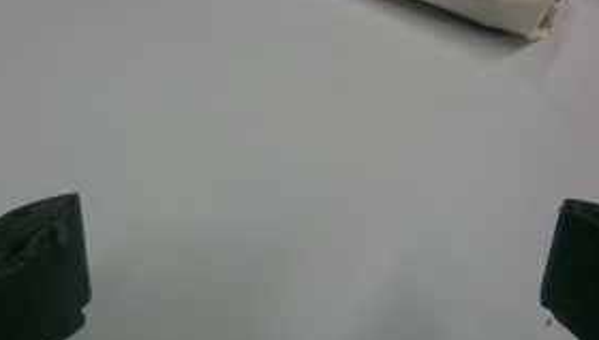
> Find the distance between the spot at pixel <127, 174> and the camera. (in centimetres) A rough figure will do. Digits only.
17
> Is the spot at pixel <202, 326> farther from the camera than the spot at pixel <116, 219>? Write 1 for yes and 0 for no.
0
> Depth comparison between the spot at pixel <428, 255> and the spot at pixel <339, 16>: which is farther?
spot at pixel <339, 16>
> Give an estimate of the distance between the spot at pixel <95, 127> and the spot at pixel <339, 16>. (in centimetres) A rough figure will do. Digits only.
15
